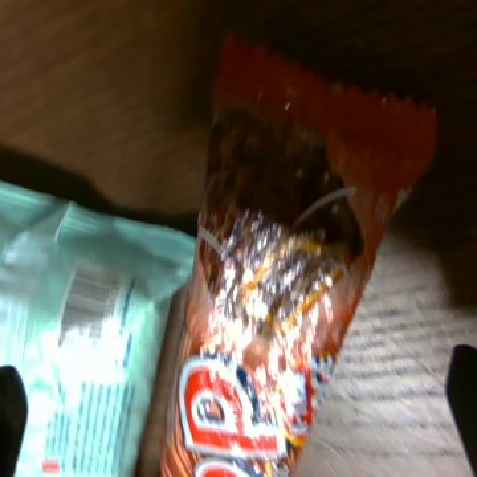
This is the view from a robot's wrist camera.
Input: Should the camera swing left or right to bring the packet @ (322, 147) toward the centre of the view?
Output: right
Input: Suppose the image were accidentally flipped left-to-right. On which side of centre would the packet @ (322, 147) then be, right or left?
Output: left
